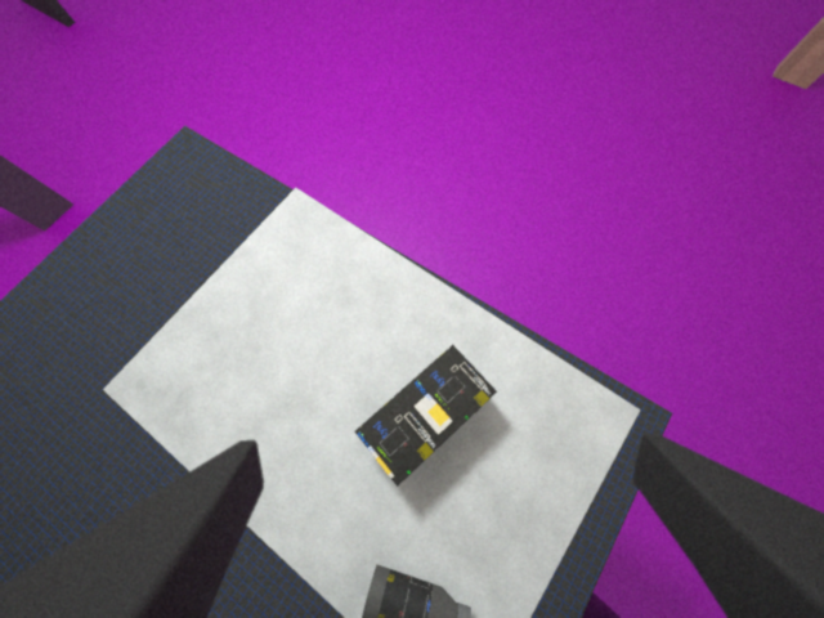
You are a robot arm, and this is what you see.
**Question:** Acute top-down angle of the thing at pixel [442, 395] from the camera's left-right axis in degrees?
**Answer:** 41 deg

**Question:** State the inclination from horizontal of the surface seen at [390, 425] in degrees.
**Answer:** 0 deg

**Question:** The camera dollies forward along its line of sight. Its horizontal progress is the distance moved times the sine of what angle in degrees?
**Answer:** 19 deg

